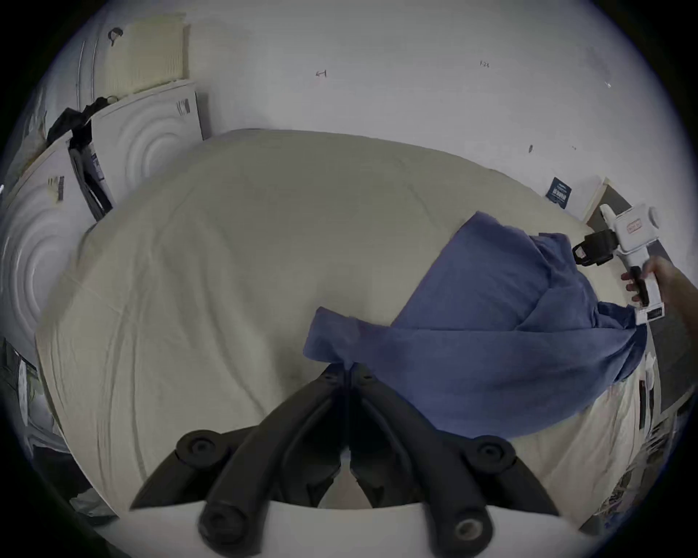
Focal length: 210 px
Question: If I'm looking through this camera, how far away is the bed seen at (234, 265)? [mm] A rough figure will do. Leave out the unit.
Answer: 197

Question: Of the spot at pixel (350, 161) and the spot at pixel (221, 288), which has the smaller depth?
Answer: spot at pixel (221, 288)

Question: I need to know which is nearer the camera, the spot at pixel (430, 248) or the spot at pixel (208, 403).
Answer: spot at pixel (208, 403)

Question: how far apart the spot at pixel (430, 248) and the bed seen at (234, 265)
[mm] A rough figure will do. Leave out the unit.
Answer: 227

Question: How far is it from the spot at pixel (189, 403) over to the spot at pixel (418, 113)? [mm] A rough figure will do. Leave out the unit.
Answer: 1018

